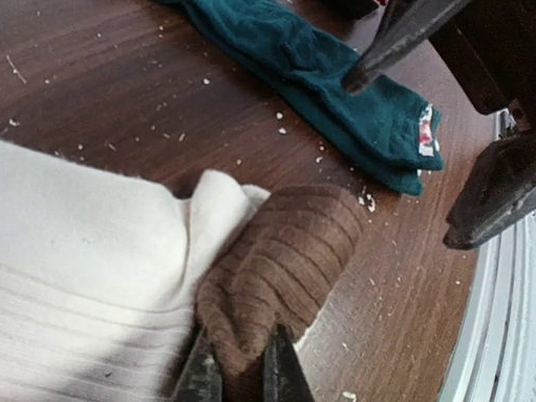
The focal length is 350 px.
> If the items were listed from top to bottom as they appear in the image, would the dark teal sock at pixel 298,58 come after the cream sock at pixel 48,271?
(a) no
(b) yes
(a)
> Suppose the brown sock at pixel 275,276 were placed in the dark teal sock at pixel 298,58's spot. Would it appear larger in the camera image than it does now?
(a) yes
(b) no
(b)
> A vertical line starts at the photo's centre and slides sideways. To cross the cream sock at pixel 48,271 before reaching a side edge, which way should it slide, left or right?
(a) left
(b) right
(a)
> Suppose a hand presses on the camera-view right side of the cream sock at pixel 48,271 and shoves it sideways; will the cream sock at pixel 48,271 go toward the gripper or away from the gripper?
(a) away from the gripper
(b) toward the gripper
(a)
